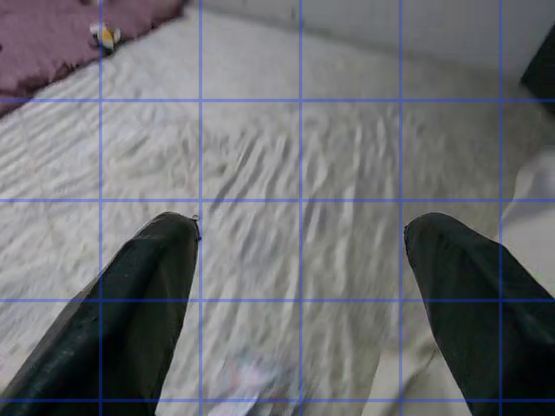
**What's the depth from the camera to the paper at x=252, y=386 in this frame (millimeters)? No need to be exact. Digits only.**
324

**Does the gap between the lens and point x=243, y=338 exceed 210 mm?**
yes

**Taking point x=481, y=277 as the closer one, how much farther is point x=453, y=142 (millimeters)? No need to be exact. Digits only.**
731

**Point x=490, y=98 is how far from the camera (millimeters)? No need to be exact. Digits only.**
1013

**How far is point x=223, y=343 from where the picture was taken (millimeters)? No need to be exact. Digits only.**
378

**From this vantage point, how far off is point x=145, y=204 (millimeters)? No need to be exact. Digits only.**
516

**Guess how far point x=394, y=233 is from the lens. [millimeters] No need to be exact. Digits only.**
550

